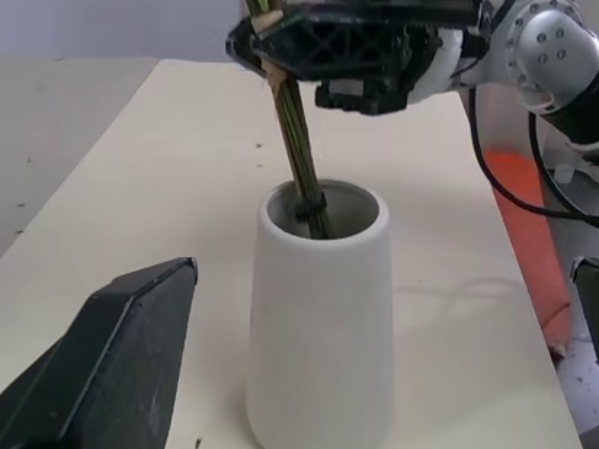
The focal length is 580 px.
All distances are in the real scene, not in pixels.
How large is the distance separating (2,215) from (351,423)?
0.350 metres

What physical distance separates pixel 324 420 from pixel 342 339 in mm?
48

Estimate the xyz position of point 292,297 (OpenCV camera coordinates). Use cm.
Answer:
(-0.2, 2.9, 23.0)

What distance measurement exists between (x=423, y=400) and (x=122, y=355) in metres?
0.275

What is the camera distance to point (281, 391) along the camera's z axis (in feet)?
0.845

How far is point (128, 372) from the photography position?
7.2 centimetres

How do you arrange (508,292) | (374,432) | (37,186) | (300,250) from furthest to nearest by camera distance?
(37,186)
(508,292)
(374,432)
(300,250)

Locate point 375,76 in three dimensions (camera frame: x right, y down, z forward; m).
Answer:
(0.029, -0.055, 0.213)

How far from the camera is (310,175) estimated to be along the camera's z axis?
9.43 inches

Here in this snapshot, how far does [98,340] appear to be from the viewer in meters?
0.070

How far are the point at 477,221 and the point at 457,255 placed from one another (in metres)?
0.051

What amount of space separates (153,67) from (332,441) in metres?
0.603

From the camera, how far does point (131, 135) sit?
0.590m

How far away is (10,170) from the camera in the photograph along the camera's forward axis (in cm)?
53.3

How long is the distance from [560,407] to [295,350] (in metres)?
0.168

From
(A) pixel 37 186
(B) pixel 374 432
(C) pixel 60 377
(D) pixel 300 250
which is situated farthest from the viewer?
(A) pixel 37 186

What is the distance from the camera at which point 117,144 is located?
57.5 centimetres

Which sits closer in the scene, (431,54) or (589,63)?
(431,54)

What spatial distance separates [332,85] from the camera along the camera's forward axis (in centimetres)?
25.5

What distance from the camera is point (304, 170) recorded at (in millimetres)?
237

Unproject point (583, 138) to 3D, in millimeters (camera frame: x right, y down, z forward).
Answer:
(185, -56, 363)

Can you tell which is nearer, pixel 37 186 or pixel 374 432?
pixel 374 432

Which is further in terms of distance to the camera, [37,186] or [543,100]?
[37,186]
